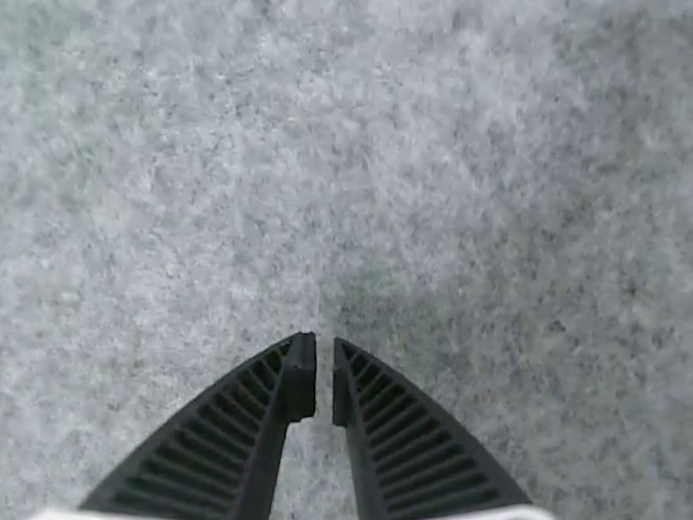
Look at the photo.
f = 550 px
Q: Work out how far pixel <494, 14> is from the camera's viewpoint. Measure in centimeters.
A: 15 centimeters.
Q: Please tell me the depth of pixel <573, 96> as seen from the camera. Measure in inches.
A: 6 inches.
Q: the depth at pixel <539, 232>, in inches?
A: 5 inches.
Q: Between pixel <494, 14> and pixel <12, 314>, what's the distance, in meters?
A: 0.15 meters.
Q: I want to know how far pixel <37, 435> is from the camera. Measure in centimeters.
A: 14 centimeters.
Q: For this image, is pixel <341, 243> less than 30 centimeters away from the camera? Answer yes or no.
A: Yes.
